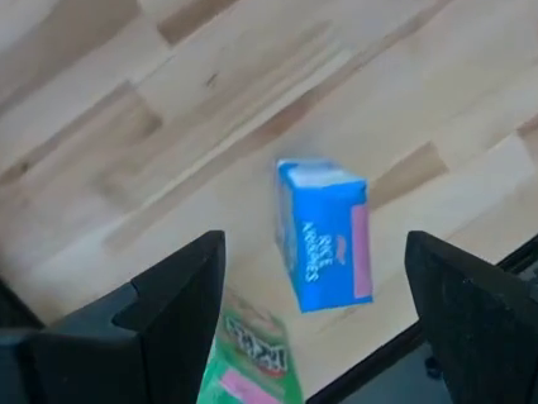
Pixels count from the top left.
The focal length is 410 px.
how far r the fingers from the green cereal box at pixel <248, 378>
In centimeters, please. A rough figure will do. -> Around 17 centimeters.
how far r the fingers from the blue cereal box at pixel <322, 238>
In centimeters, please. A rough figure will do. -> Around 11 centimeters.
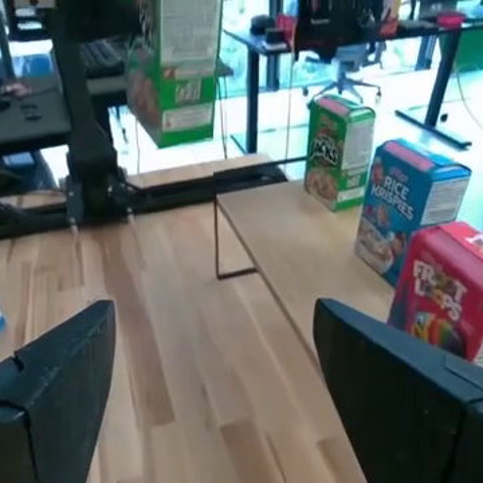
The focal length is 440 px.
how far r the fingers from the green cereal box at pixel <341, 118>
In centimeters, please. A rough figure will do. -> Around 44 centimeters.
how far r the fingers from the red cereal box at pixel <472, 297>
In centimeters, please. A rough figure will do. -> Around 21 centimeters.
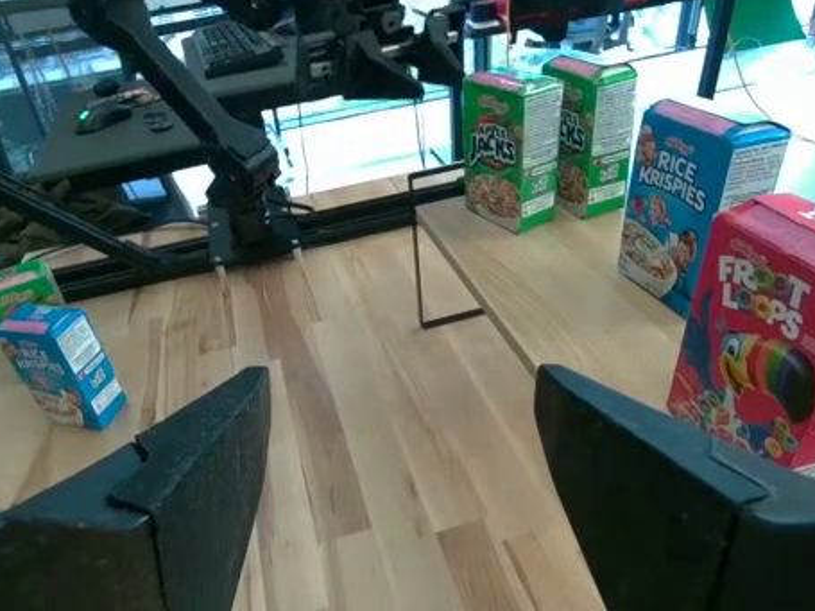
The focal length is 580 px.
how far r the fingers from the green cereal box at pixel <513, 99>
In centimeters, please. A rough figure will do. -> Around 39 centimeters.
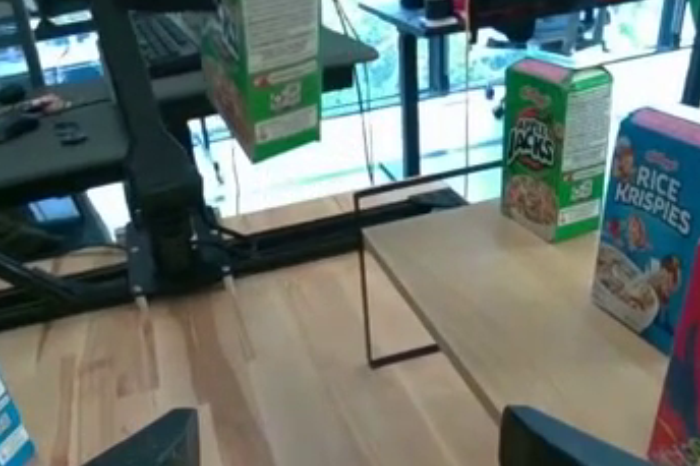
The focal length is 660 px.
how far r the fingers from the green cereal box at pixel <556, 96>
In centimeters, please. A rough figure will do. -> Around 42 centimeters.
